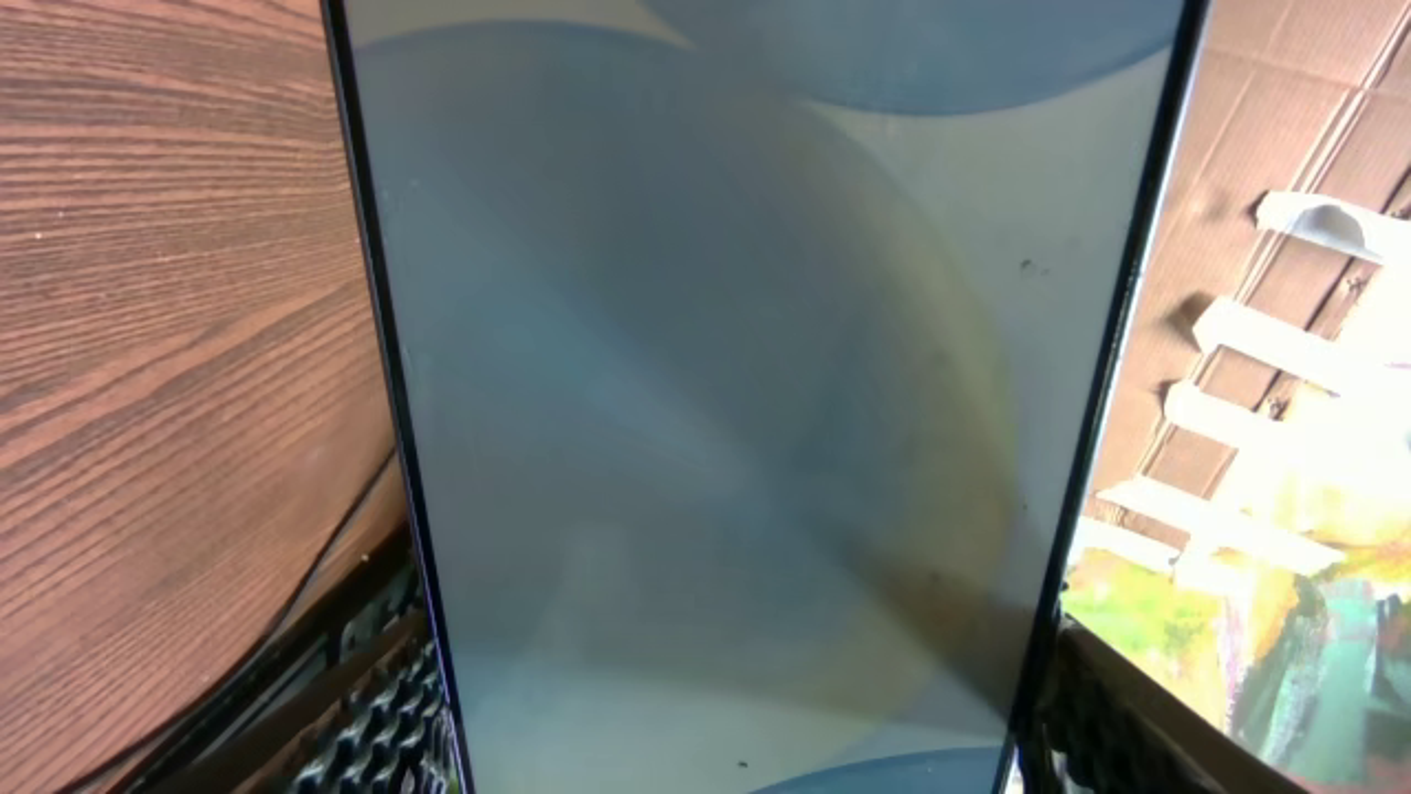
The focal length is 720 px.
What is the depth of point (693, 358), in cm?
7.5
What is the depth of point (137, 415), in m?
0.262
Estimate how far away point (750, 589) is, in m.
0.087
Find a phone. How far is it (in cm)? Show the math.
Pixel: (757, 221)
Opposite edges: (391, 397), (1103, 397)
Size in the image = 1103 − 391 = 712 px
Real size ≈ 7.6 cm
Depth = focal length × real size / size in the image = 720 × 7.6 / 712 = 7.7 cm
